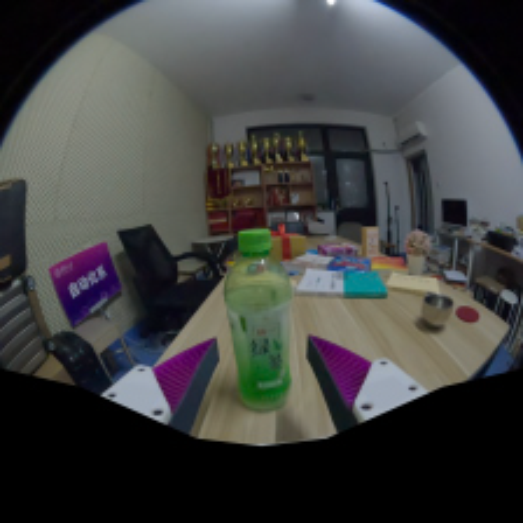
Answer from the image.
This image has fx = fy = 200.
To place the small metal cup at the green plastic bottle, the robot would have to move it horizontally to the left in the image.
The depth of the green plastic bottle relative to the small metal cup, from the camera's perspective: closer.
